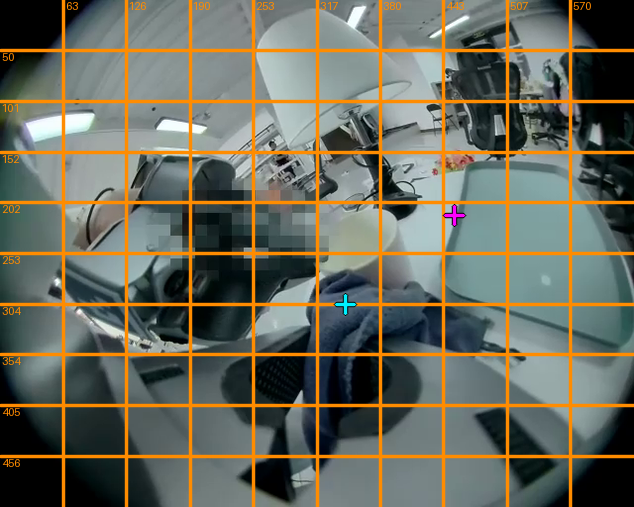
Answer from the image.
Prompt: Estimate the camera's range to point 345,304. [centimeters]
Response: It's roughly 9.0 centimeters from the lens.

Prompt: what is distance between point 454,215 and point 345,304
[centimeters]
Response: Approximately 23.5 centimeters.

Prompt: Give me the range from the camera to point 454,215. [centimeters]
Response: It's about 18.7 centimeters away.

